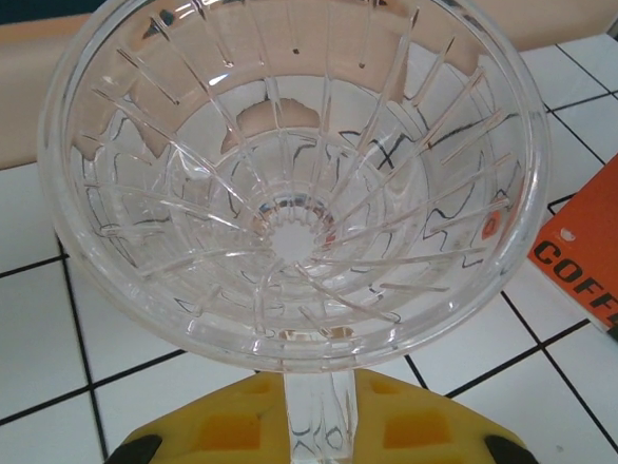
Depth reading at the spot at (544, 377) (inches)? Just the number.
11.7
How far apart are the spot at (219, 12) and the spot at (544, 377) in real space, point to point (inches)? Just the number.
12.3
Guess how far the spot at (579, 323) is from the lens. I need it in inches. Just the number.
12.8
distance the spot at (611, 383) and the spot at (603, 257)
I need it in inches. Just the number.
3.7
